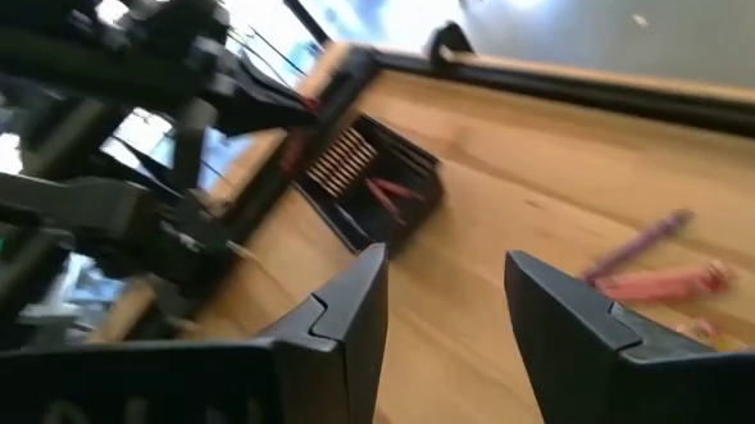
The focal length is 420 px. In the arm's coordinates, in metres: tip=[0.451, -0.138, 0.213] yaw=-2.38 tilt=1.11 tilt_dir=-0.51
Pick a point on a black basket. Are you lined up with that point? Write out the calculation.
Black basket: at (372, 160)
Going straight down, the gripper lands at: (614, 410)
Error right in the image ≈ -0.190 m
Error up in the image ≈ 0.282 m
Image right, in the arm's axes = (cos(yaw), sin(yaw)) = (cos(-2.38), sin(-2.38)) = (-0.724, -0.690)
Image up, in the arm's axes = (-sin(yaw), cos(yaw)) = (0.690, -0.724)
Move = error right × image right + error up × image up = -0.190 × (-0.724, -0.690) + 0.282 × (0.690, -0.724) = (0.332, -0.073) m
Target = tip + move = (0.451, -0.138) + (0.332, -0.073) = (0.783, -0.211) m
Distance to move = √(0.332² + (-0.073)²) = 0.340 m
Lined up (within 0.02 m)? 0.340 ≥ 0.02, so no
